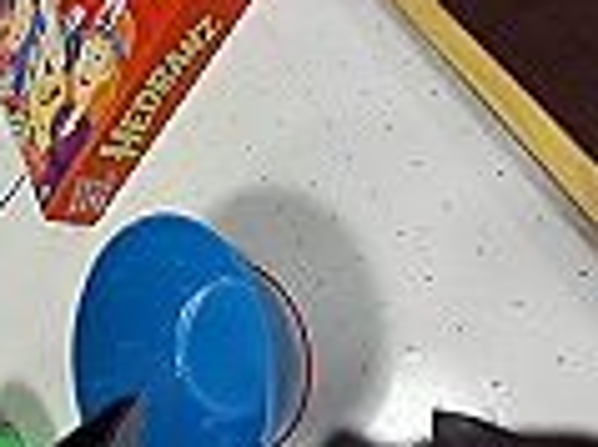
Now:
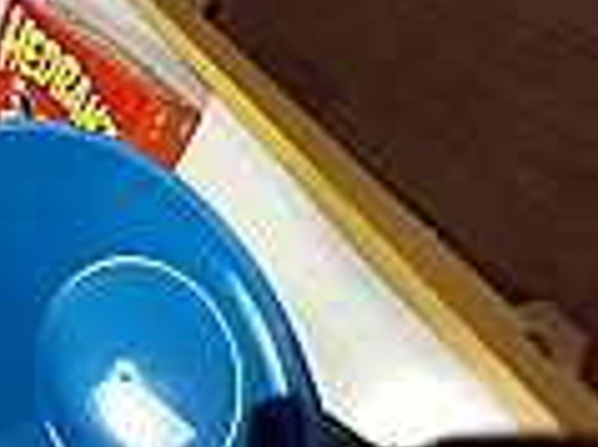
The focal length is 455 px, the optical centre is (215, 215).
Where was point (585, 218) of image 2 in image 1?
out of view
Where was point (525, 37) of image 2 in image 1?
out of view
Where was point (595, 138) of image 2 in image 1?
out of view
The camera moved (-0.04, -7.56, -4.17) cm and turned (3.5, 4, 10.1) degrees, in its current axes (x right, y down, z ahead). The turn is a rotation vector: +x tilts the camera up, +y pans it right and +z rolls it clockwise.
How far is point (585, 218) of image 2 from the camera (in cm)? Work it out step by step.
In image 1: out of view, so can't triangulate
Depth by eye: about 78.1 cm
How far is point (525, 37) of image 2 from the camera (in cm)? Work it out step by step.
In image 1: out of view, so can't triangulate
Depth by eye: about 84.5 cm
